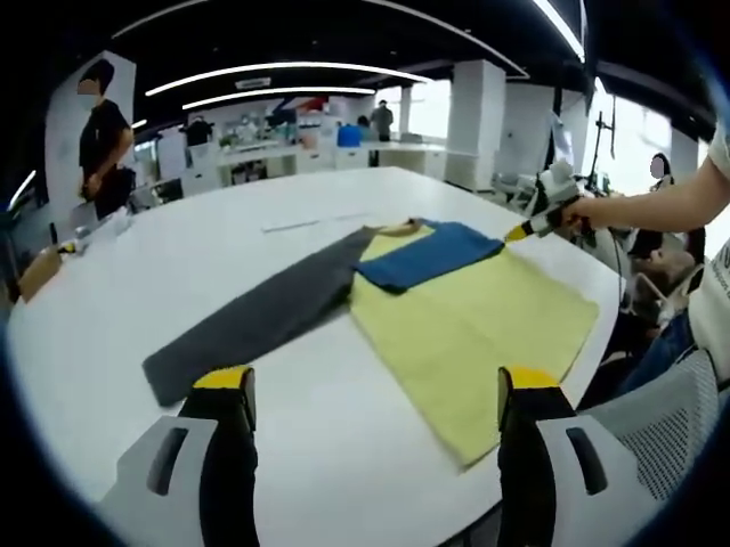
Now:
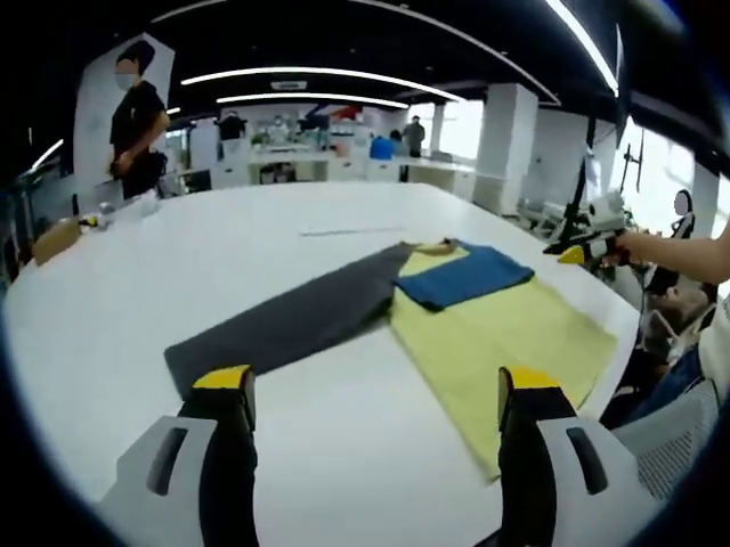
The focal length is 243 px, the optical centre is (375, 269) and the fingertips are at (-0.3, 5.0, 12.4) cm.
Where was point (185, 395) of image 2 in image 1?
[166, 402]
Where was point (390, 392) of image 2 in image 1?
[351, 380]
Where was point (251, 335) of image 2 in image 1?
[227, 335]
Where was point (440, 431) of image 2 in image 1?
[407, 419]
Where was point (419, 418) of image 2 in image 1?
[384, 407]
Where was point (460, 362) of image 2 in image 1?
[423, 344]
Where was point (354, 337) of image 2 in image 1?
[314, 328]
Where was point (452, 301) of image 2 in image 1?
[415, 281]
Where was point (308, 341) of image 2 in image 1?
[270, 336]
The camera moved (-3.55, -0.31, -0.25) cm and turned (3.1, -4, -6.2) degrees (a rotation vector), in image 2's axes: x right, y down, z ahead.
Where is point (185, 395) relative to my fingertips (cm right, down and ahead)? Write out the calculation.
Same point in image 1: (166, 402)
Lens distortion: too large to triangulate
Depth: about 16.3 cm
Right of the camera: about -19.3 cm
Down from the camera: about 12.9 cm
Offset = (right, down, depth) - fingertips = (-19.3, 12.9, 16.3) - (-0.3, 5.0, 12.4) = (-19.0, 7.9, 3.9) cm
Between the fingers? no
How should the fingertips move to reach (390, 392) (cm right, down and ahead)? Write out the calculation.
Same point in image 1: (351, 380)
Lens distortion: too large to triangulate
Depth: about 21.5 cm
Right of the camera: about 1.5 cm
Down from the camera: about 12.0 cm
Offset = (right, down, depth) - fingertips = (1.5, 12.0, 21.5) - (-0.3, 5.0, 12.4) = (1.8, 7.0, 9.1) cm
Between the fingers? no
